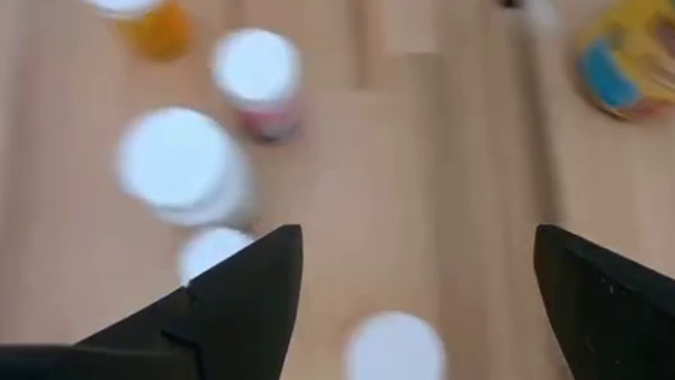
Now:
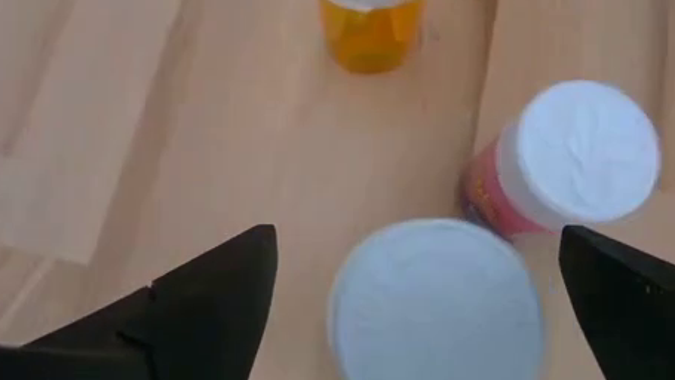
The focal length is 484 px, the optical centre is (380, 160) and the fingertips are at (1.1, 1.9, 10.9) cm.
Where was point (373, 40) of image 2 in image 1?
[160, 36]
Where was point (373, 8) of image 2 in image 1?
[145, 15]
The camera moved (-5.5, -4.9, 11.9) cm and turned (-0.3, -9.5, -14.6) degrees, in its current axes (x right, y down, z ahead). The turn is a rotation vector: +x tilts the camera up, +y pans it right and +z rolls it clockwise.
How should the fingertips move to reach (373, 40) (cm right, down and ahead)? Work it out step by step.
Match in image 1: (160, 36)
Lens distortion: small
Corrected for the turn = (160, 36) rotated by (0.3, 9.5, 14.6) degrees = (286, 1)
Shift in x = 286 - 373 = -87 px
Pixels from centre = 286 - 380 = -94 px
Depth = (focal length × move right - pixels from centre × move ahead) / shift = (484 × (-5.5) - (-94) × 11.9) / (-87) = (-2662 - (-1118.6)) / (-87) = -1543.4 / (-87) = 17.7 cm
Right of the camera = (x - centre x) × depth / focal length = (373 - 380) × 17.7 / 484 = -0.3 cm
Down from the camera = (y - centre y) × depth / focal length = (40 - 160) × 17.7 / 484 = -4.4 cm
Offset = (right, down, depth) - fingertips = (-0.3, -4.4, 17.7) - (1.1, 1.9, 10.9) = (-1.4, -6.3, 6.8) cm
Between the fingers? no
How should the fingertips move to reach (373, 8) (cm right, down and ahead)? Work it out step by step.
Match in image 1: (145, 15)
Lens distortion: small
Corrected for the turn = (145, 15) rotated by (0.3, 9.5, 14.6) degrees = (277, -21)
Shift in x = 277 - 373 = -96 px
Pixels from centre = 277 - 380 = -103 px
Depth = (focal length × move right - pixels from centre × move ahead) / shift = (484 × (-5.5) - (-103) × 11.9) / (-96) = (-2662 - (-1225.7)) / (-96) = -1436.3 / (-96) = 15.0 cm
Right of the camera = (x - centre x) × depth / focal length = (373 - 380) × 15.0 / 484 = -0.2 cm
Down from the camera = (y - centre y) × depth / focal length = (8 - 160) × 15.0 / 484 = -4.7 cm
Offset = (right, down, depth) - fingertips = (-0.2, -4.7, 15.0) - (1.1, 1.9, 10.9) = (-1.3, -6.6, 4.1) cm
Between the fingers? no
